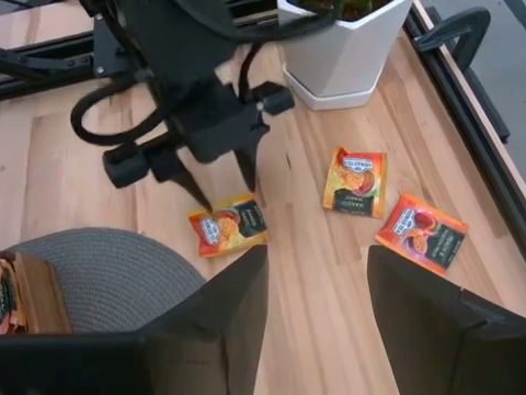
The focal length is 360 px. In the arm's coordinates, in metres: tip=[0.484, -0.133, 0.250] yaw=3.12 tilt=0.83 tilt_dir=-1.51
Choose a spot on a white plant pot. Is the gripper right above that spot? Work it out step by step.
White plant pot: pixel (341, 49)
Where the gripper would land: (323, 339)
Gap right in the image ≈ 0.028 m
Gap up in the image ≈ 0.254 m
Image right, in the arm's axes = (cos(yaw), sin(yaw)) = (cos(3.12), sin(3.12)) = (-1.000, 0.022)
Image up, in the arm's axes = (-sin(yaw), cos(yaw)) = (-0.022, -1.000)
Move = gap right * image right + gap up * image up = 0.028 * (-1.000, 0.022) + 0.254 * (-0.022, -1.000) = (-0.034, -0.253) m
New position = tip + move = (0.484, -0.133) + (-0.034, -0.253) = (0.450, -0.386) m
Distance to move = sqrt((-0.034)^2 + (-0.253)^2) = 0.255 m
Lined up (within 0.02 m)? 0.255 >= 0.02, so no
